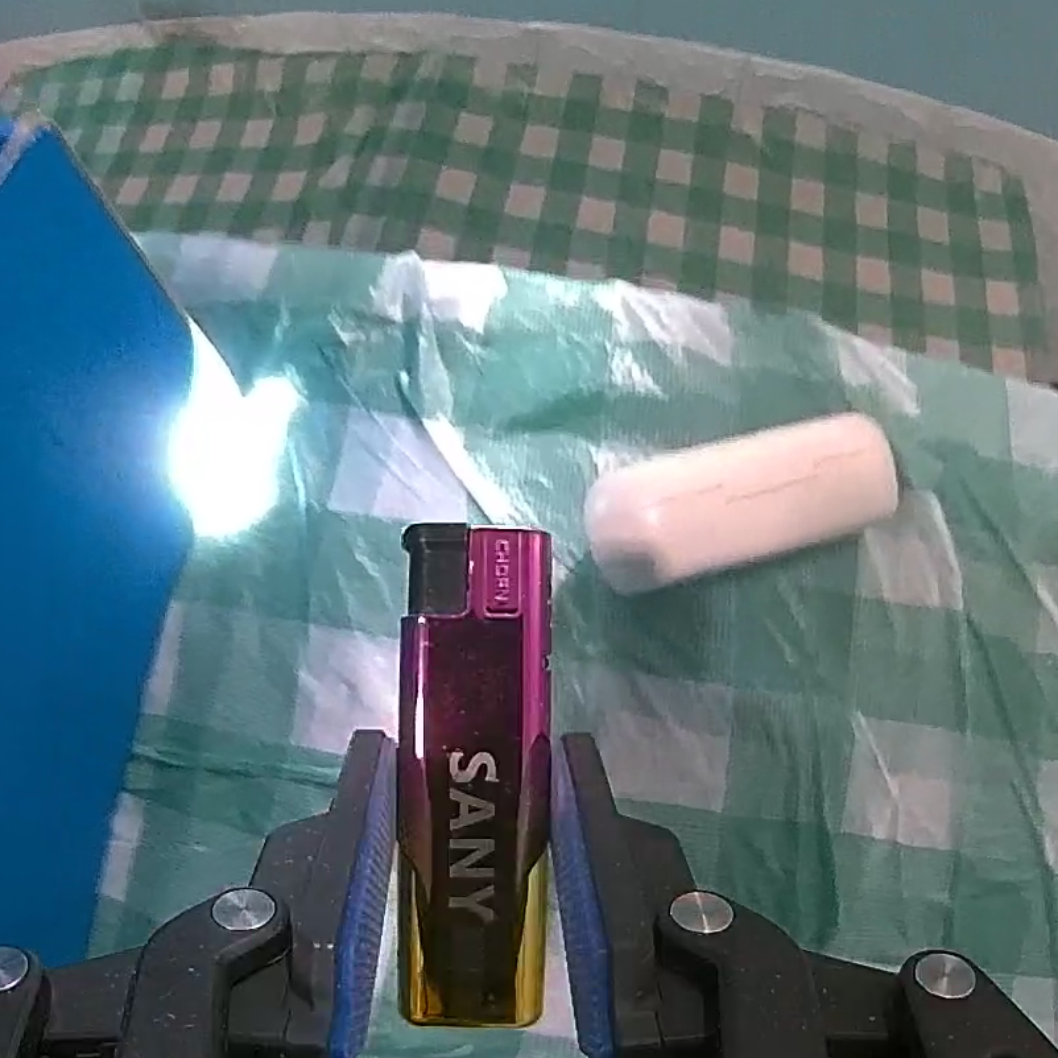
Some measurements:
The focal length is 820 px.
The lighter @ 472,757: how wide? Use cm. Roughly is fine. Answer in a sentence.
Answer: The estimated width of the lighter @ 472,757 is 2 centimeters.
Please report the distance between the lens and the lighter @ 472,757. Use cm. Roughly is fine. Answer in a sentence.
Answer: The z-distance from the camera to the lighter @ 472,757 is 11 centimeters.
